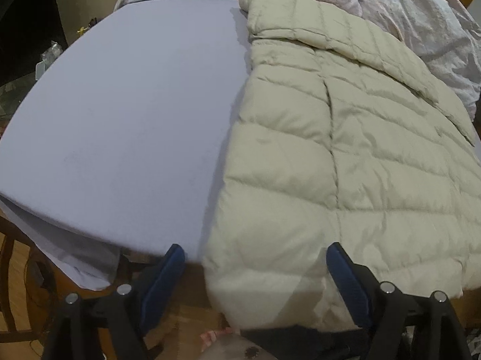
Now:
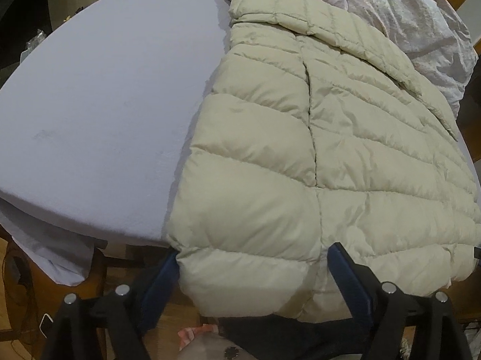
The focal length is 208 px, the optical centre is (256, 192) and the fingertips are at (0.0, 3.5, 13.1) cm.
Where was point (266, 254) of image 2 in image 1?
[291, 272]
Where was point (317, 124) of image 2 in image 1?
[338, 147]
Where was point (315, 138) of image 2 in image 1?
[337, 162]
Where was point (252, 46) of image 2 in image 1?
[274, 67]
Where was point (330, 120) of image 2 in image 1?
[350, 142]
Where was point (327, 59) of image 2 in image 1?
[346, 75]
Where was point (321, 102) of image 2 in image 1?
[342, 125]
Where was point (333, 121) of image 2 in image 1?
[353, 143]
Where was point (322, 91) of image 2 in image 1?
[343, 113]
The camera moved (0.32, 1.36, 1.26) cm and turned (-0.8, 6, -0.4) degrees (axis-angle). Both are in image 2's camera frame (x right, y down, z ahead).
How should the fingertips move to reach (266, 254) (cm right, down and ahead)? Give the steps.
In image 1: (291, 272)
Lens distortion: too large to triangulate
Depth by eye ≈ 10.0 cm
Right of the camera = (x − centre x) × depth ÷ focal length = (266 − 256) × 10.0 ÷ 208 = 0.5 cm
Down from the camera = (y − centre y) × depth ÷ focal length = (254 − 192) × 10.0 ÷ 208 = 3.0 cm
Offset = (right, down, depth) − fingertips = (0.5, 3.0, 10.0) − (0.0, 3.5, 13.1) = (0.5, -0.5, -3.1) cm
Between the fingers? maybe
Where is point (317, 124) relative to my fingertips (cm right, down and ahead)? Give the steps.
In image 1: (338, 147)
Lens distortion: too large to triangulate
Depth by eye ≈ 14.0 cm
Right of the camera ≈ 4.4 cm
Down from the camera ≈ -5.0 cm
Offset = (right, down, depth) − fingertips = (4.4, -5.0, 14.0) − (0.0, 3.5, 13.1) = (4.4, -8.5, 0.9) cm
Between the fingers? no
